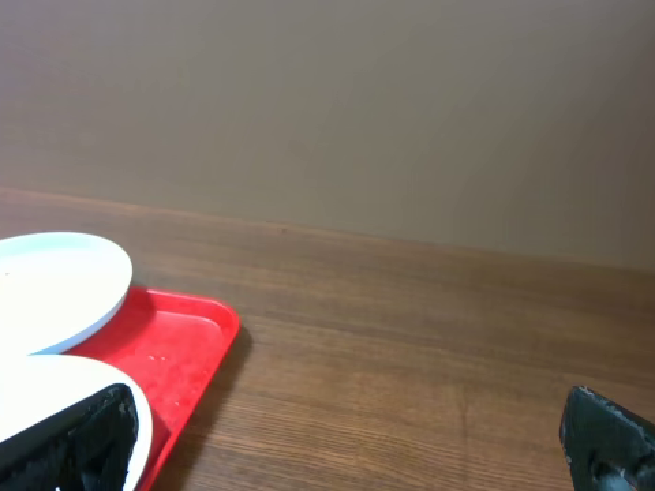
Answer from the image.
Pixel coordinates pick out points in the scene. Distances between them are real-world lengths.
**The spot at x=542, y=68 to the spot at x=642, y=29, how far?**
Roughly 10.6 cm.

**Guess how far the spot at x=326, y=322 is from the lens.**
Roughly 43.4 cm.

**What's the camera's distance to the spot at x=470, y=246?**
Roughly 60.5 cm.

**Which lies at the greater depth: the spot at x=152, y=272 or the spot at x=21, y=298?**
The spot at x=152, y=272.

